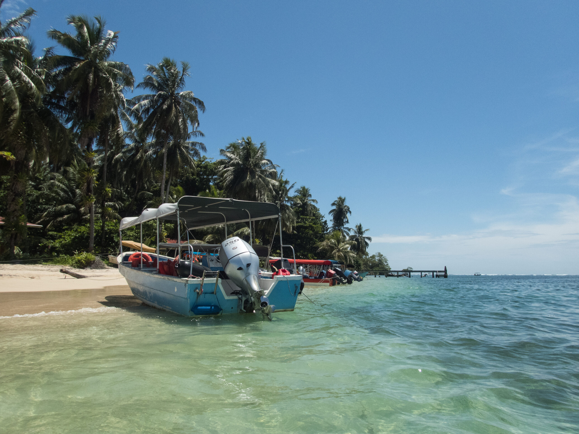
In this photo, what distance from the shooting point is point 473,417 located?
3658 mm

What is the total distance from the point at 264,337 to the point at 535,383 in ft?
14.2

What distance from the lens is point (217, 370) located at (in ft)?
15.7

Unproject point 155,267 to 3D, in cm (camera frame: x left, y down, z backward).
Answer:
(415, 155, -1113)

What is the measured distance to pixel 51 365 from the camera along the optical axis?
4.71m

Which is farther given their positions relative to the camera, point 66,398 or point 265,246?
point 265,246

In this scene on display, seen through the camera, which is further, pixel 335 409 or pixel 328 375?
pixel 328 375

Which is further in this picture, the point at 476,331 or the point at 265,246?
the point at 265,246

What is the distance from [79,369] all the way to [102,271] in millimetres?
17164

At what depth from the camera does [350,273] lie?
104ft

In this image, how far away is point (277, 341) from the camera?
21.8 ft

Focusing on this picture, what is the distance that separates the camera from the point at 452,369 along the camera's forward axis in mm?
5277

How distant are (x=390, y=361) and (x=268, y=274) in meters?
4.27

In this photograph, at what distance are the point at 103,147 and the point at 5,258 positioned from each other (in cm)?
1859

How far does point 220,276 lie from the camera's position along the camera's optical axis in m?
8.21

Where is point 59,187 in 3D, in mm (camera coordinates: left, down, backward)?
(18264, -2311, -28703)

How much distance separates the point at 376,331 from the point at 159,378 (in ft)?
17.1

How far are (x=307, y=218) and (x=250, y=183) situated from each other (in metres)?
17.3

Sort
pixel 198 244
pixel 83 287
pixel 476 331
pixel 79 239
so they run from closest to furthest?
pixel 476 331 → pixel 198 244 → pixel 83 287 → pixel 79 239

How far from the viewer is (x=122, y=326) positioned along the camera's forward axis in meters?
7.42

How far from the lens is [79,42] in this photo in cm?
2270

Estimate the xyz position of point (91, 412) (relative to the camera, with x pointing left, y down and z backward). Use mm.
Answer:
(1854, 1835, -3383)

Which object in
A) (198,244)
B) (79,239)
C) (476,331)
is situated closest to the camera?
(476,331)
